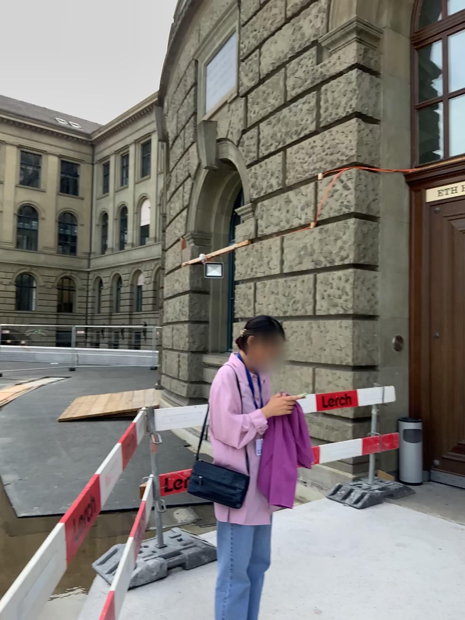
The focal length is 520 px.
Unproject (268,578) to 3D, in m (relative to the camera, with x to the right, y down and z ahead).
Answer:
(0.22, 1.66, 3.16)

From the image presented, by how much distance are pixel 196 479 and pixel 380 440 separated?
2940mm

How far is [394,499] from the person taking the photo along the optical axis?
183 inches

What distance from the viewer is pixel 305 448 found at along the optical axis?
253cm

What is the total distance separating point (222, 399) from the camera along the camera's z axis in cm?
235

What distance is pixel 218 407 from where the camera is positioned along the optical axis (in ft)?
7.68

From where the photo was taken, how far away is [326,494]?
4750 mm

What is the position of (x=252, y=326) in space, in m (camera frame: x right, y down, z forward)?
(0.09, 0.09, 2.41)

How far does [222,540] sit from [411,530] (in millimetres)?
2228

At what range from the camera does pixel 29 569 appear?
1.30 meters

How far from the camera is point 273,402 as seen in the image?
2.39 meters

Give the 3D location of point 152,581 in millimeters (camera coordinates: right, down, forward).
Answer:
(-496, 1673, 3168)

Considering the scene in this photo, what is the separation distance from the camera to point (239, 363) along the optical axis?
8.05ft

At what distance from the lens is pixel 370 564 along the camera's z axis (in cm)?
340
